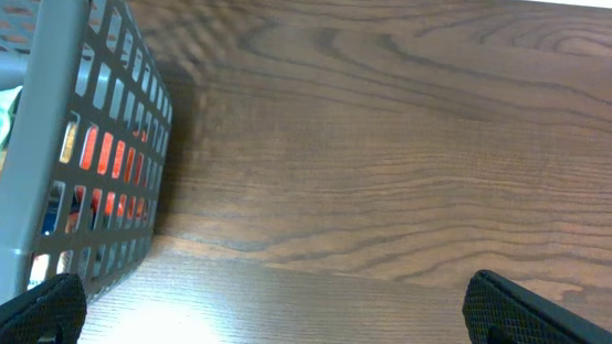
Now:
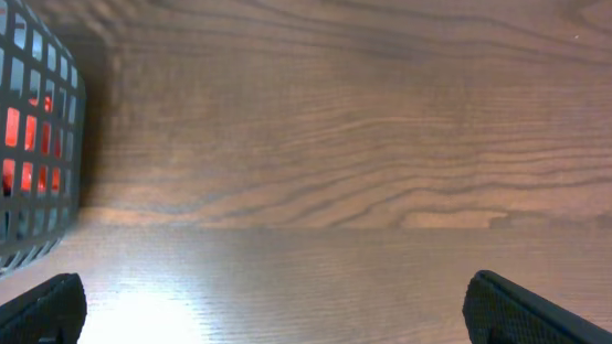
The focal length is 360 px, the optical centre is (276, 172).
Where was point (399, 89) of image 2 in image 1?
[474, 150]
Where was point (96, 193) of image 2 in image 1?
[171, 222]
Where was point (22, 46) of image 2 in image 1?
[144, 90]
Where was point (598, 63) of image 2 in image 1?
out of view
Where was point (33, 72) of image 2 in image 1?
[147, 112]
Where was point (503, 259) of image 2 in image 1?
hidden
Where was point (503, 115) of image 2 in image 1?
[581, 185]
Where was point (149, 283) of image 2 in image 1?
[212, 317]
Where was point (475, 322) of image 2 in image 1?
on the gripper
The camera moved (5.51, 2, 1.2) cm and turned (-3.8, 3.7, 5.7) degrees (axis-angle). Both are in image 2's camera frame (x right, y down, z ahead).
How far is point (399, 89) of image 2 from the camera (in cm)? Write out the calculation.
In image 1: (474, 150)
Lens distortion: small
Without the rotation = (474, 150) rotated by (3.8, -3.7, -5.7) degrees = (442, 109)
Parallax in x = 442 - 399 = 43 px
Pixels from centre = 442 - 276 = 166 px
Depth = (focal length × move right - pixels from centre × move ahead) / parallax = (360 × 5.51 - 166 × 1.2) / 43 = (1983.6 - 199.2) / 43 = 1784.4 / 43 = 41.5 cm
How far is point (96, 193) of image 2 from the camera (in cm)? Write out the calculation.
In image 1: (171, 222)
Lens distortion: small
Without the rotation = (171, 222) rotated by (3.8, -3.7, -5.7) degrees = (151, 210)
Parallax in x = 151 - 96 = 55 px
Pixels from centre = 151 - 276 = -125 px
Depth = (focal length × move right - pixels from centre × move ahead) / parallax = (360 × 5.51 - (-125) × 1.2) / 55 = (1983.6 - (-150)) / 55 = 2133.6 / 55 = 38.8 cm
